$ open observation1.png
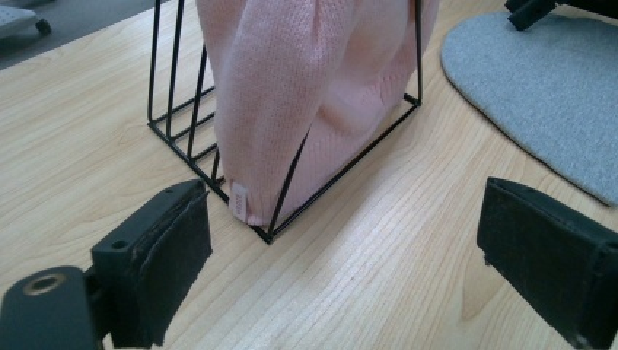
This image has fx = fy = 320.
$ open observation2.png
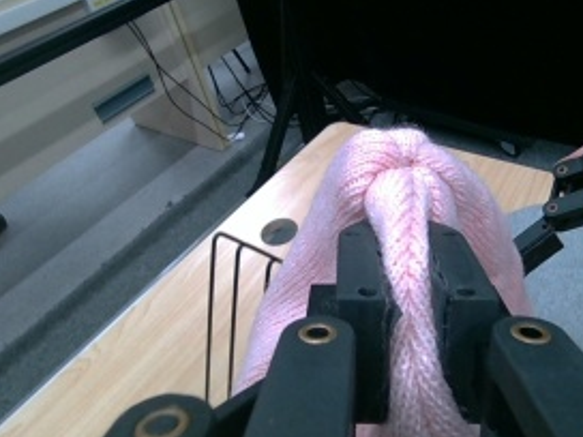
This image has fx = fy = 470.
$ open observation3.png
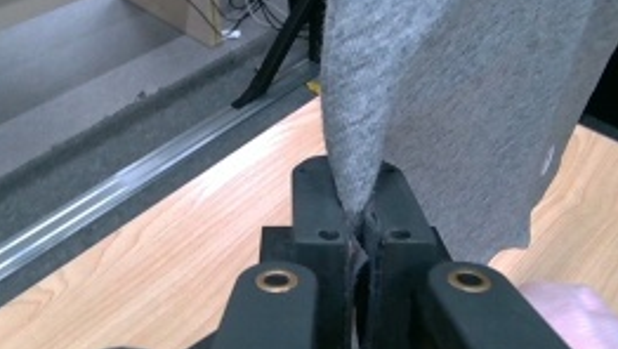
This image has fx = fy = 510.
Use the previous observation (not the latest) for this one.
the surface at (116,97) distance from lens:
1.521 meters.
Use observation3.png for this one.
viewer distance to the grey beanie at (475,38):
0.118 meters.
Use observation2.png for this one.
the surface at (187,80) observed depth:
1.700 meters.
